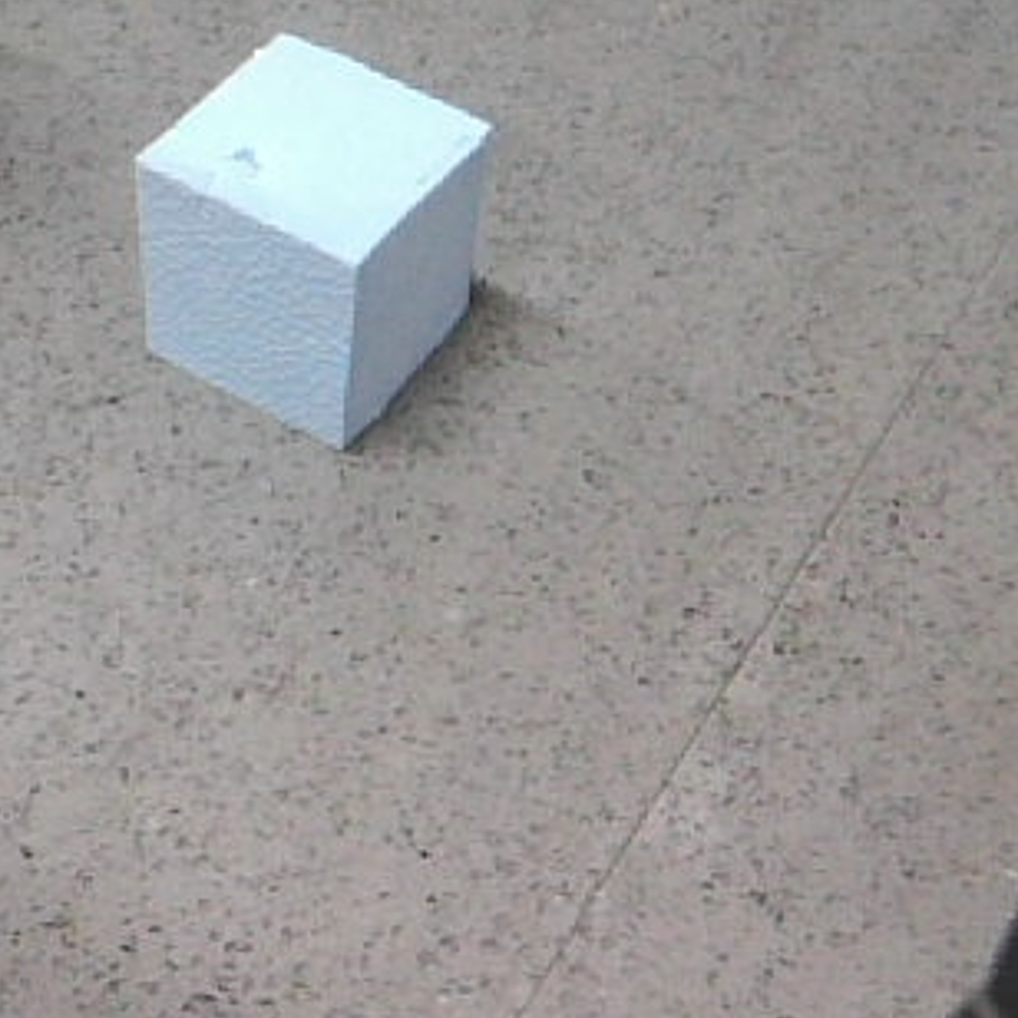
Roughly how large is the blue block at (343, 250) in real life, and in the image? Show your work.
Actual size ≈ 9.0 cm
Opposite edges: (146, 152), (462, 310)
Size in pixels = √((462 − 146)² + (310 − 152)²) = 353 px
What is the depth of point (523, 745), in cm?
35.8
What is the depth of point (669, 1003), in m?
0.327
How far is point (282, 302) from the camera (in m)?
0.375
